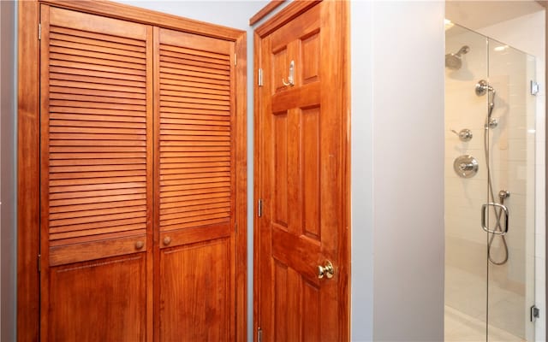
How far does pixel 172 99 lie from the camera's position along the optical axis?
1.48 m

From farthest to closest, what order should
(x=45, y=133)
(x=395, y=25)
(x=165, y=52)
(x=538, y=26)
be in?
(x=538, y=26), (x=165, y=52), (x=45, y=133), (x=395, y=25)

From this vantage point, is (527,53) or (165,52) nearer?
(165,52)

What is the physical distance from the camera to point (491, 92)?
2.23 metres

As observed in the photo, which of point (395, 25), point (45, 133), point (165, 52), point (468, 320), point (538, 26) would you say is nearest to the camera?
point (395, 25)

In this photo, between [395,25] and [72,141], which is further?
[72,141]

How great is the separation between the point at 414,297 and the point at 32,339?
153 cm

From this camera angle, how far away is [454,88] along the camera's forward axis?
2428 millimetres

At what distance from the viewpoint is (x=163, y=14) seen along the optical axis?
4.72ft

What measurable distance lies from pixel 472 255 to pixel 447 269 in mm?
230

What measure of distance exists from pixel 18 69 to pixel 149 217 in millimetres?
789

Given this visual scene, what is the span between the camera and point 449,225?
255 cm

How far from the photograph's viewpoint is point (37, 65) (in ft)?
3.96

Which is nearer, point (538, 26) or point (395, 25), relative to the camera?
point (395, 25)

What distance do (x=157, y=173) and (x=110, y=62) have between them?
1.78ft

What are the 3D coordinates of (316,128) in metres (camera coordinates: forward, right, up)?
(1.27, 0.18, 0.18)

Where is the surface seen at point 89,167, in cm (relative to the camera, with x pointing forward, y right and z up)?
(132, -81, 2)

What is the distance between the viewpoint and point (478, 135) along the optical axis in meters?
2.35

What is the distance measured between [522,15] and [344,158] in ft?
6.12

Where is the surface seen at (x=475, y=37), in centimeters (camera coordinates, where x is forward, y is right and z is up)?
(222, 150, 100)

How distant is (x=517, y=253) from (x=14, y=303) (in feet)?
9.56

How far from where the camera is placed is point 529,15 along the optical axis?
1928 mm

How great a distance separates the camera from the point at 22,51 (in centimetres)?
117
